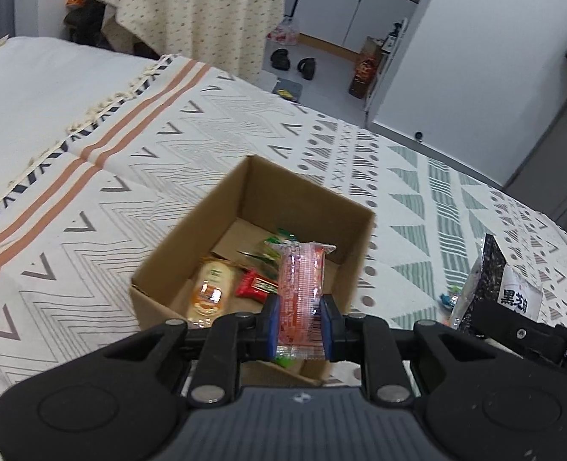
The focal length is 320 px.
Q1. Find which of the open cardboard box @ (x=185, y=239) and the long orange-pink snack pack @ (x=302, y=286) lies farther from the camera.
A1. The open cardboard box.

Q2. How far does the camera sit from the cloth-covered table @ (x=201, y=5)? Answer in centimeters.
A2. About 63.1 cm.

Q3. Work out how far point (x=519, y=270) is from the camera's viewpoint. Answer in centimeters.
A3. About 49.1 cm.

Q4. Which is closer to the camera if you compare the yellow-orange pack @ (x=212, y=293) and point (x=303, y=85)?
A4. The yellow-orange pack @ (x=212, y=293).

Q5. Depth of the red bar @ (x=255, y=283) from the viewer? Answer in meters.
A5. About 0.331 m.

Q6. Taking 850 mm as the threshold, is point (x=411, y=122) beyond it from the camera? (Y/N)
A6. Y.

